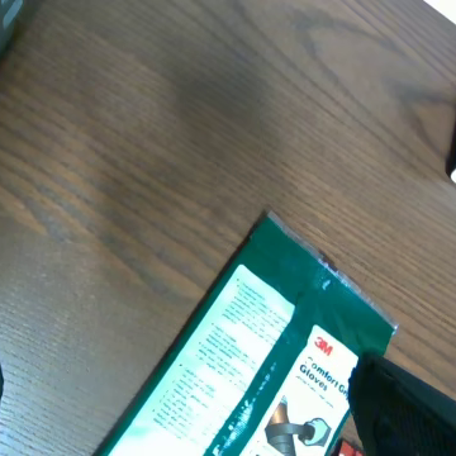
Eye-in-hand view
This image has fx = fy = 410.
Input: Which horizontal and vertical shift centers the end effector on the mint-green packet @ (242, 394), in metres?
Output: 0.041 m right; 0.143 m down.
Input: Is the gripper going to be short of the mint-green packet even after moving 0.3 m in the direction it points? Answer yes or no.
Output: No.
